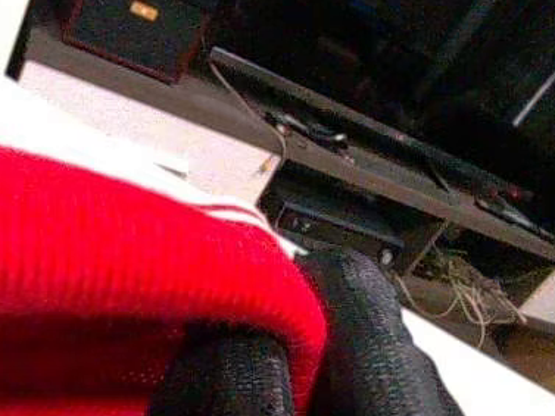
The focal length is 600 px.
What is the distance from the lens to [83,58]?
3.385ft

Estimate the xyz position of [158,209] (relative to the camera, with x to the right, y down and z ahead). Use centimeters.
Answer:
(-1.3, 0.0, 6.1)

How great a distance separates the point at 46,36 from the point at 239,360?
3.536 feet

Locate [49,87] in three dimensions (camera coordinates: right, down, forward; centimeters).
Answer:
(-39.9, -21.1, 101.5)

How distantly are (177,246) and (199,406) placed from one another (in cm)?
1.6

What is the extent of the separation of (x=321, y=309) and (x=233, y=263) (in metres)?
0.017

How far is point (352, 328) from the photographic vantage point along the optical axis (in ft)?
0.232

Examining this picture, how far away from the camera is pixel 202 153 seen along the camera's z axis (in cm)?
118.6

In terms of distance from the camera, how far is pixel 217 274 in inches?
2.44

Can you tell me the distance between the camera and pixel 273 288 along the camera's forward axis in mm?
65

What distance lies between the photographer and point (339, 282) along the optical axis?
0.258ft

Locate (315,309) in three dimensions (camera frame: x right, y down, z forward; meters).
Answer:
(0.004, 0.012, 0.070)

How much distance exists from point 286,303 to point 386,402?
0.014 m

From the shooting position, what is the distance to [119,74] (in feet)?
3.485

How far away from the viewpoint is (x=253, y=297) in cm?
6.4

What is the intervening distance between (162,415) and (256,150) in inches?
46.01

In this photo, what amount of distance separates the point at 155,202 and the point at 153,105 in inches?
42.43

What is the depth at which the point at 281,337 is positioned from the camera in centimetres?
6.7
